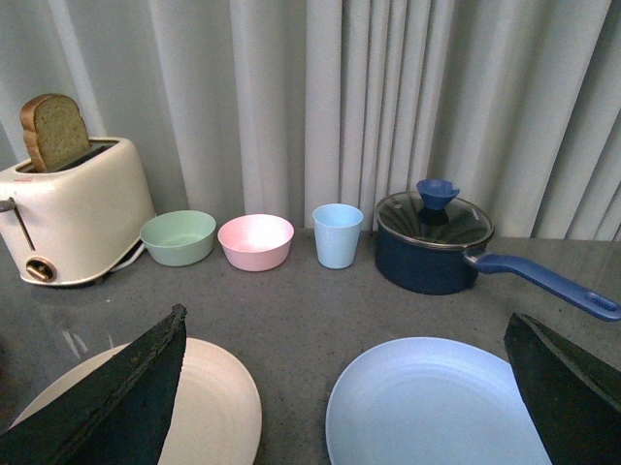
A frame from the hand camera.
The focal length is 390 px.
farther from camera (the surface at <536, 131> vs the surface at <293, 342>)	surface at <536, 131>
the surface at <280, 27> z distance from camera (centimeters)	53.9
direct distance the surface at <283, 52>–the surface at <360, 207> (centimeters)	27.5
